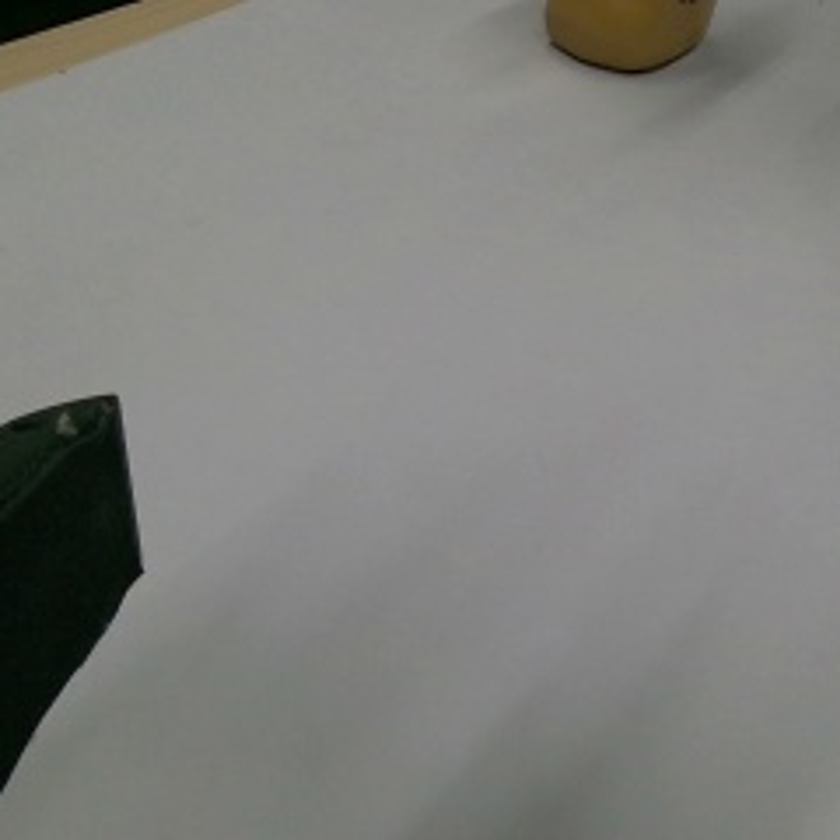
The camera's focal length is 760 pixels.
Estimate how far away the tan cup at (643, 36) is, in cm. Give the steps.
Physical span ≈ 6.8 cm
Opposite edges: (551, 36), (701, 36)
Apparent span = 701 - 551 = 150 px
Distance = focal length · physical span / apparent span = 760 · 6.8 / 150 = 34.5 cm
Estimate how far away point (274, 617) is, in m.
0.171
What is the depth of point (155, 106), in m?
0.324
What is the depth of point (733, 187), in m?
0.289
